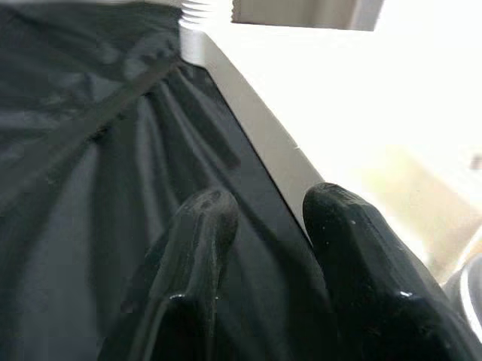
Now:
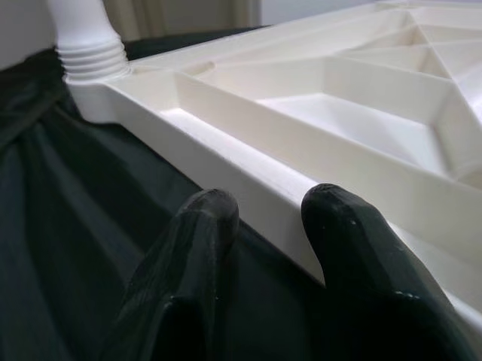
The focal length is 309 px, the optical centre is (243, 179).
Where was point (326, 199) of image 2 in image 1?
on the gripper
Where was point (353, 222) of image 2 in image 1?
on the gripper
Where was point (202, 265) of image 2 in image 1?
on the gripper
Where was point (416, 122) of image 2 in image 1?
out of view
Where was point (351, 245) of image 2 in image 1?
on the gripper
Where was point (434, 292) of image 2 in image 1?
on the gripper
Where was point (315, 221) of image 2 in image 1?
on the gripper
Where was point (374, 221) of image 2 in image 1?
on the gripper
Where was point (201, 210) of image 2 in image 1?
on the gripper
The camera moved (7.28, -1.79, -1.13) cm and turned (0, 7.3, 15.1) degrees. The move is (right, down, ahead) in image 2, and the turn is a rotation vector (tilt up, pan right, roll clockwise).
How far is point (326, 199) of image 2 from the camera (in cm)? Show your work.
Match in image 1: it moves with the camera, so can't triangulate
Depth by eye ≈ 8.2 cm
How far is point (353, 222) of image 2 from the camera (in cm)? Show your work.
Match in image 1: it moves with the camera, so can't triangulate
Depth by eye ≈ 7.0 cm
